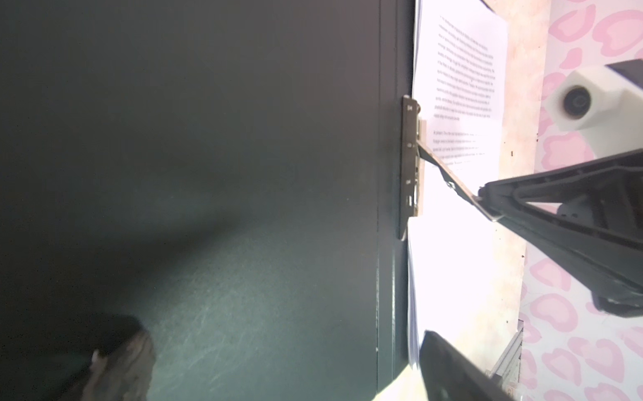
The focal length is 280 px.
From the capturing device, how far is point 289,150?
126 millimetres

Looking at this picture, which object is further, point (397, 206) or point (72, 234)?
point (397, 206)

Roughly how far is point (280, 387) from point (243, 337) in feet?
0.133

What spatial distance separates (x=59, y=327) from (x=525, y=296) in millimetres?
831

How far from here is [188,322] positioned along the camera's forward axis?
10.2cm

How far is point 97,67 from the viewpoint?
0.232 ft

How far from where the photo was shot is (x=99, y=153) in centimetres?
7.4

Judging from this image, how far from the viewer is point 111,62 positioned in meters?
0.073

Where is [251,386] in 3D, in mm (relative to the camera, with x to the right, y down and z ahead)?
(-33, 81, 129)

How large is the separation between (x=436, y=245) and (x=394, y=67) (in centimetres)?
15.4

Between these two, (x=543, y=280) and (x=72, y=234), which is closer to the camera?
(x=72, y=234)

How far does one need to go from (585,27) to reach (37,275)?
86.9cm

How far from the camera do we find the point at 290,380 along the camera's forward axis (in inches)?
5.82

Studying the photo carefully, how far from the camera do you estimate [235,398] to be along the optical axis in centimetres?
12.3

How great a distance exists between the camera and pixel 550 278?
670 millimetres

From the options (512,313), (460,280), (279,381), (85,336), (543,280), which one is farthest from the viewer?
(543,280)

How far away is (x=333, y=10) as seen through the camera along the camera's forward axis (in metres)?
0.136

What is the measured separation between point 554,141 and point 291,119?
72.3 centimetres

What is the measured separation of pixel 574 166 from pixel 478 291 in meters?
0.260

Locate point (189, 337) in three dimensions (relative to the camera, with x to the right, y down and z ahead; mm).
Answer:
(-51, 49, 103)

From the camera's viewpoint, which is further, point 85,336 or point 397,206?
point 397,206

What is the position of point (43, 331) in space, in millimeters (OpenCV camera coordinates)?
(-78, 35, 69)

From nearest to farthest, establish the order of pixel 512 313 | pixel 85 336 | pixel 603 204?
pixel 85 336
pixel 603 204
pixel 512 313
